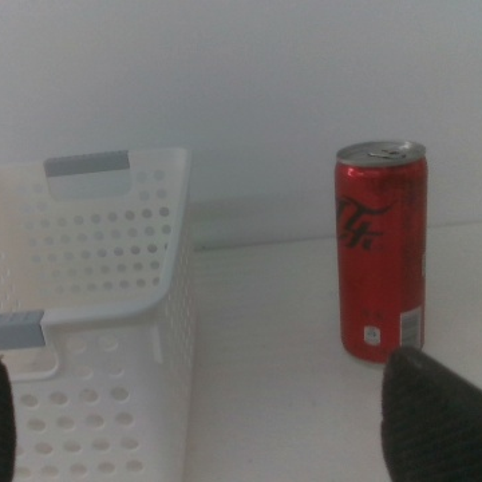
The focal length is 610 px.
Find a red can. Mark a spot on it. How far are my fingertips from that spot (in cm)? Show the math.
Where the fingertips would meet: at (199, 399), depth ≈ 11.9 cm
Red can: at (380, 172), depth ≈ 36.3 cm
Forward = object depth − fingertip depth = 36.3 − 11.9 = 24.4 cm
Right of the fingertips ≈ 11.6 cm
Down from the fingertips ≈ -7.3 cm
Total distance = √(forward² + right² + down²) = √(24.4² + 11.6² + (-7.3)²) = 28.0 cm
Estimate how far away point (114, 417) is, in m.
0.299
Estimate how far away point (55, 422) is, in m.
0.302
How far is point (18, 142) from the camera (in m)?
0.603
